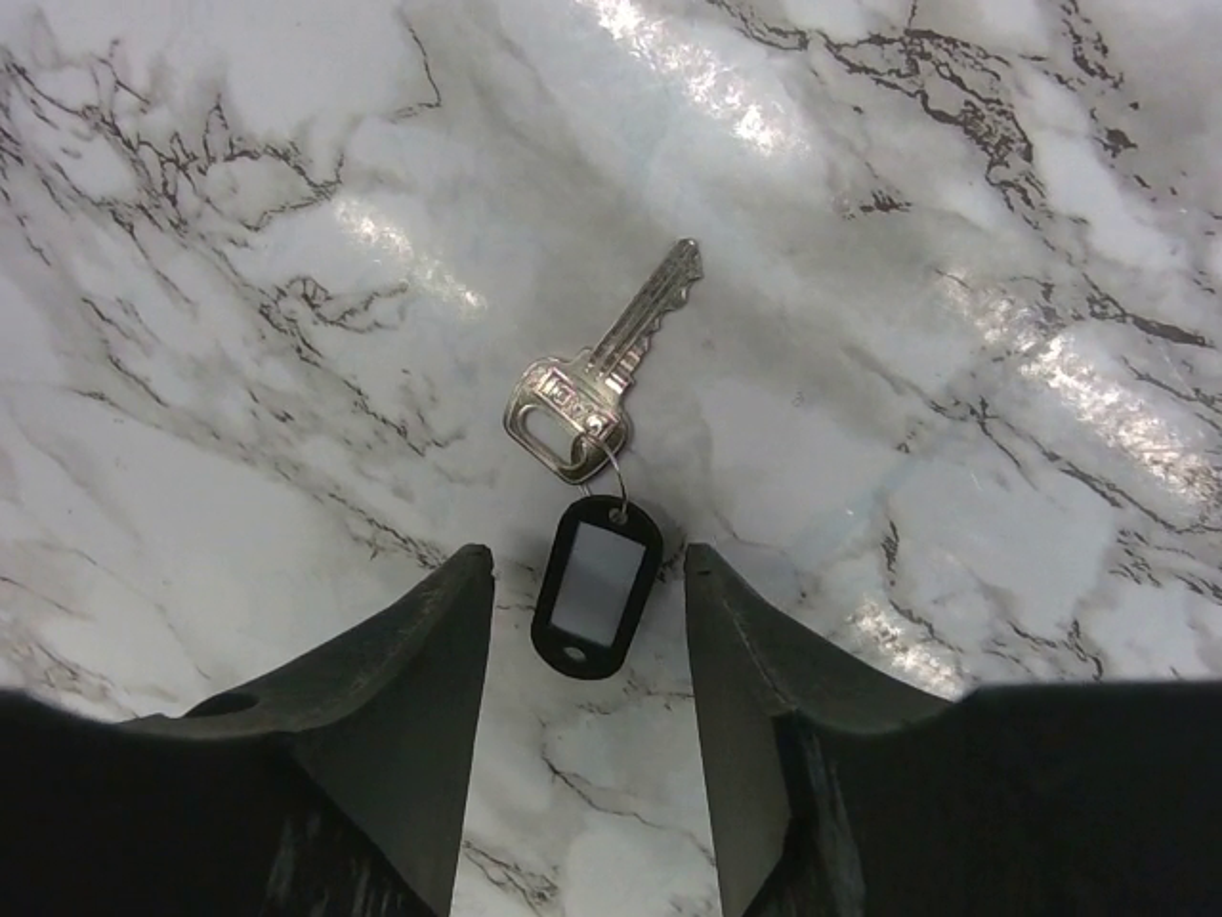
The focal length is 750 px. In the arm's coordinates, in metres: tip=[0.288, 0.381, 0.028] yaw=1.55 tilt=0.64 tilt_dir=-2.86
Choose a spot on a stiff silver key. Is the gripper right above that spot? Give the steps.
Stiff silver key: at (579, 390)
Where the gripper would land: (593, 549)
Error right in the picture ≈ -0.003 m
Error up in the picture ≈ 0.033 m
Picture right, in the arm's axes = (cos(yaw), sin(yaw)) = (cos(1.55), sin(1.55)) = (0.021, 1.000)
Picture up, in the arm's axes = (-sin(yaw), cos(yaw)) = (-1.000, 0.021)
Move = error right × picture right + error up × picture up = -0.003 × (0.021, 1.000) + 0.033 × (-1.000, 0.021) = (-0.033, -0.002) m
Target = tip + move = (0.288, 0.381) + (-0.033, -0.002) = (0.255, 0.379) m
Distance to move = √((-0.033)² + (-0.002)²) = 0.033 m
Lined up (within 0.02 m)? 0.033 ≥ 0.02, so no
